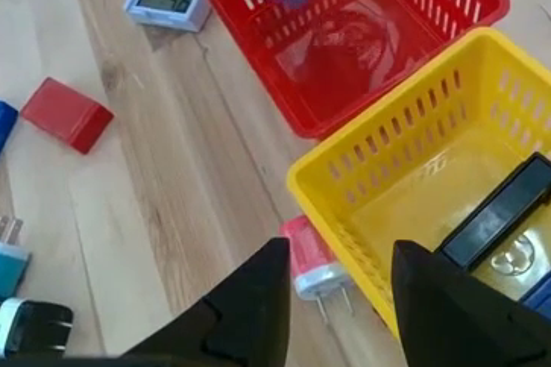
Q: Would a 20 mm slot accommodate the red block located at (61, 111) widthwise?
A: no
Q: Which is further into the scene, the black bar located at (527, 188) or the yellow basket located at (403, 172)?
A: the yellow basket
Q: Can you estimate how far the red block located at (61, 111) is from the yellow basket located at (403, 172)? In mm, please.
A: ~235 mm
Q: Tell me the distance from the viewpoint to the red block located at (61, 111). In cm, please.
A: ~33.6 cm
